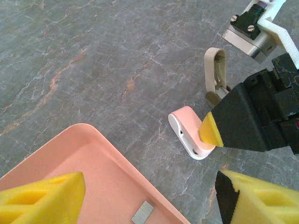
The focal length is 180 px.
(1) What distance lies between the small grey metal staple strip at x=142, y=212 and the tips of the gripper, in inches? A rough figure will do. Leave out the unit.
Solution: 5
